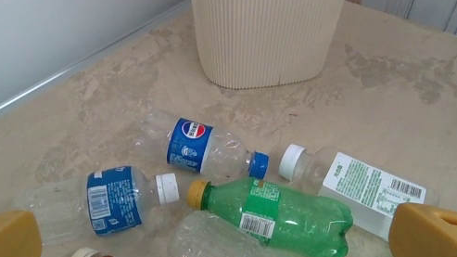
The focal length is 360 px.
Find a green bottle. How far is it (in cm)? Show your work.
Location: (286, 216)
Opposite edges: (188, 194), (345, 235)
Span in the image = √((345 − 188)² + (235 − 194)²) = 162 px
Real span ≈ 15.5 cm
Distance = focal length × real span / span in the image = 360 × 15.5 / 162 = 34.4 cm
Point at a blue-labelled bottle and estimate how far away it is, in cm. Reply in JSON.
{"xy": [106, 200], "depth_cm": 35.0}
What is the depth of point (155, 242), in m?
0.377
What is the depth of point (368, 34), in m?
0.657
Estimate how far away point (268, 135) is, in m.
0.484
